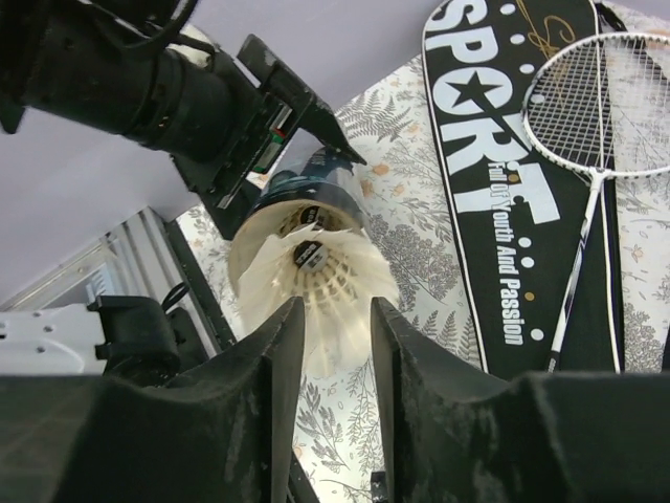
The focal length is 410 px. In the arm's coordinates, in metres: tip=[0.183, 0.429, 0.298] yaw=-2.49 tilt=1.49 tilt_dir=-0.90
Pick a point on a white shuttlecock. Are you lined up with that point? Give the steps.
White shuttlecock: pixel (336, 269)
Spot straight below the gripper: (425, 446)
Offset right in the picture ≈ -0.008 m
Offset up in the picture ≈ 0.036 m
Picture right, in the arm's axes = (cos(yaw), sin(yaw)) = (cos(-2.49), sin(-2.49)) = (-0.795, -0.606)
Picture up, in the arm's axes = (-sin(yaw), cos(yaw)) = (0.606, -0.795)
Move = offset right * picture right + offset up * picture up = -0.008 * (-0.795, -0.606) + 0.036 * (0.606, -0.795) = (0.028, -0.024) m
New position = tip + move = (0.183, 0.429) + (0.028, -0.024) = (0.211, 0.405) m
Distance to move = sqrt(0.028^2 + (-0.024)^2) = 0.037 m
Lined up (within 0.02 m)? 0.037 >= 0.02, so no
